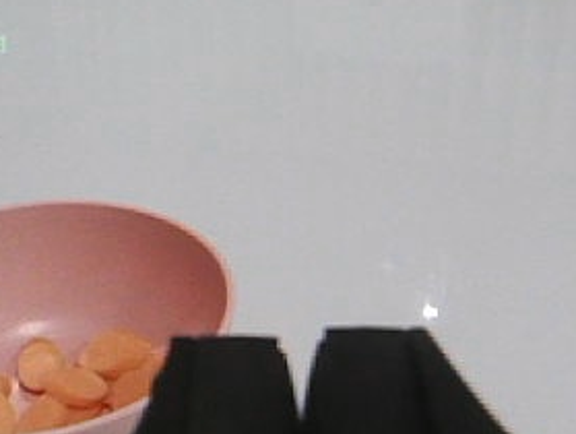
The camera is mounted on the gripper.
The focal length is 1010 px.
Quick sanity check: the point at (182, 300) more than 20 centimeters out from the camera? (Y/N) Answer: Y
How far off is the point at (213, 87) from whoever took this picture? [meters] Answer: 0.66
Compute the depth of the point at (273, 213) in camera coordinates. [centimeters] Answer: 52
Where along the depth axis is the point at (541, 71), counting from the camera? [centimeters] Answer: 69
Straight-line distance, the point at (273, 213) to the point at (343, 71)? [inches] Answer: 8
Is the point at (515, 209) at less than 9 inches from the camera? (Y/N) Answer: N
